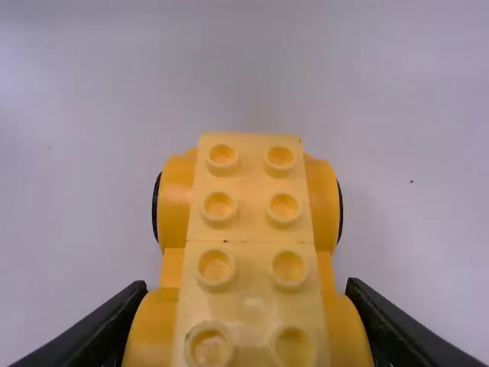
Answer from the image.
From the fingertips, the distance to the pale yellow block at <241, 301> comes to 3.3 centimetres.
